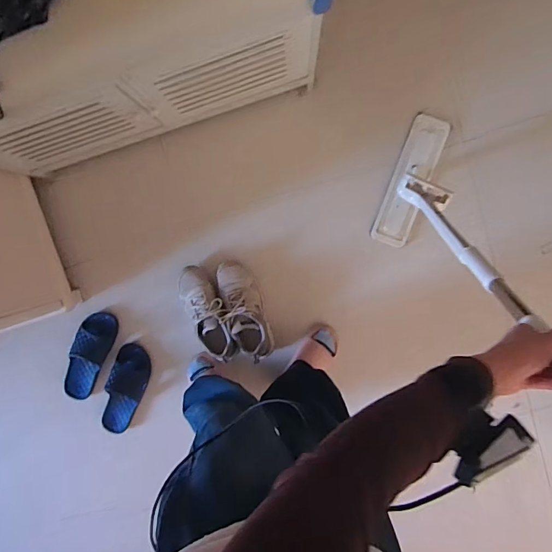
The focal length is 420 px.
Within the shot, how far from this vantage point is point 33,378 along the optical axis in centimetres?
177.7

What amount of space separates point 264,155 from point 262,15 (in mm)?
358

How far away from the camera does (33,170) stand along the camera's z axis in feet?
3.46

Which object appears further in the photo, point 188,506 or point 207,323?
point 207,323

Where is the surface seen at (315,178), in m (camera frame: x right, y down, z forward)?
(0.122, -0.300, 1.310)

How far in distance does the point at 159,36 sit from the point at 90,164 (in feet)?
1.21

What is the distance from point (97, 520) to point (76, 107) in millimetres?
1793

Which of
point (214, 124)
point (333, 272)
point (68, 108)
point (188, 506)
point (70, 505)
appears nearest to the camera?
point (188, 506)

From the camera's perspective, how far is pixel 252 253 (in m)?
1.37

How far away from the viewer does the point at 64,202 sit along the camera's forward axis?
1.14 m

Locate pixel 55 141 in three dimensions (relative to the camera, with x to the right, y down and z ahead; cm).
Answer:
(-54.1, -32.9, 103.3)

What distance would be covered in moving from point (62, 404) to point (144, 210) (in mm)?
1085

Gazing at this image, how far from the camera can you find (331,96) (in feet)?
3.98

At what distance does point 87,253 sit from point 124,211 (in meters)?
0.16

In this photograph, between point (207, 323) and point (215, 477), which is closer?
point (215, 477)

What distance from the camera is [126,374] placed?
1.20m

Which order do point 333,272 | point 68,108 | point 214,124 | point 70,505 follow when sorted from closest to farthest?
1. point 68,108
2. point 214,124
3. point 333,272
4. point 70,505

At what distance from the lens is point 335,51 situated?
1.17 metres

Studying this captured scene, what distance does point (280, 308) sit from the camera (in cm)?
141.9

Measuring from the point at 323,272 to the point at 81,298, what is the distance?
745mm

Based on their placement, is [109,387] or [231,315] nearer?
[231,315]

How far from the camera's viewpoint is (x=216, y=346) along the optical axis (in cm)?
114.7

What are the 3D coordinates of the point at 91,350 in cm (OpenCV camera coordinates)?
(-53.9, 21.9, 122.2)
